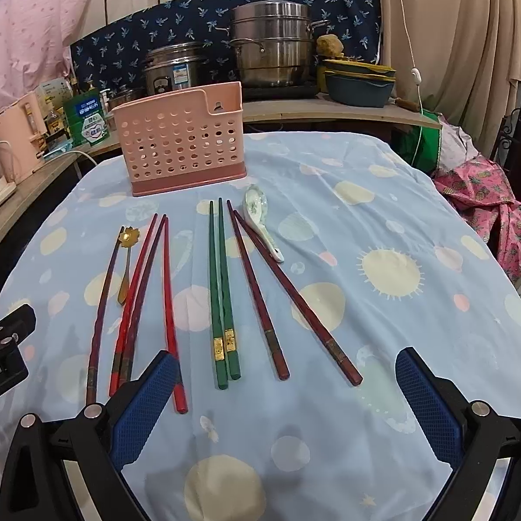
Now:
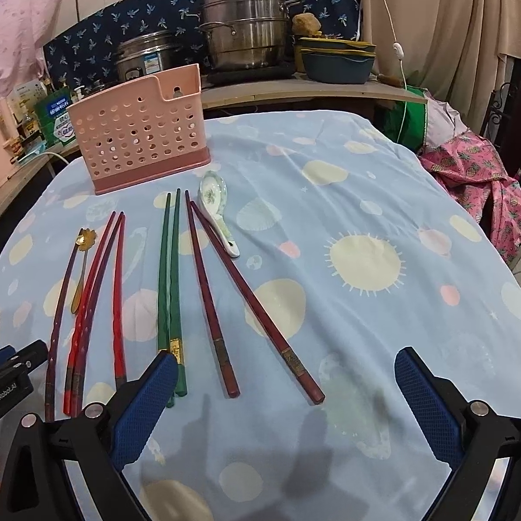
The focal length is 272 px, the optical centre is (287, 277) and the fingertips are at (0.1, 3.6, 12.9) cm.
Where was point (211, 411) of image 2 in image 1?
[263, 391]
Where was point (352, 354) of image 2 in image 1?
[383, 345]
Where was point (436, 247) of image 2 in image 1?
[450, 262]
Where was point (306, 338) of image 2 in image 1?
[345, 331]
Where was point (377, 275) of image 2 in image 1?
[401, 283]
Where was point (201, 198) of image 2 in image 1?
[246, 208]
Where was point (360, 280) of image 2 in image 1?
[387, 287]
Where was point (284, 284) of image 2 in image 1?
[326, 287]
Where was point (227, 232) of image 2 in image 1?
[271, 240]
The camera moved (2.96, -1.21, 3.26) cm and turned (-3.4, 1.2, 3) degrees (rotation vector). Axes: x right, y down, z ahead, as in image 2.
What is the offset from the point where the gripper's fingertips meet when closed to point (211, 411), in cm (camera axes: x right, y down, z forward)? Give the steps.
In image 1: (263, 391)
Lens distortion: too large to triangulate
Estimated depth ≈ 14.5 cm
Right of the camera ≈ -4.6 cm
Down from the camera ≈ 8.1 cm
From the fingertips = (right, down, depth) − fingertips = (-4.6, 8.1, 14.5) − (0.1, 3.6, 12.9) = (-4.7, 4.5, 1.6) cm
Between the fingers? no
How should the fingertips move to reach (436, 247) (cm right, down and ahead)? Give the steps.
In image 1: (450, 262)
Lens distortion: too large to triangulate
Estimated depth ≈ 22.7 cm
Right of the camera ≈ 14.0 cm
Down from the camera ≈ -2.8 cm
From the fingertips = (right, down, depth) − fingertips = (14.0, -2.8, 22.7) − (0.1, 3.6, 12.9) = (13.9, -6.4, 9.8) cm
Between the fingers? no
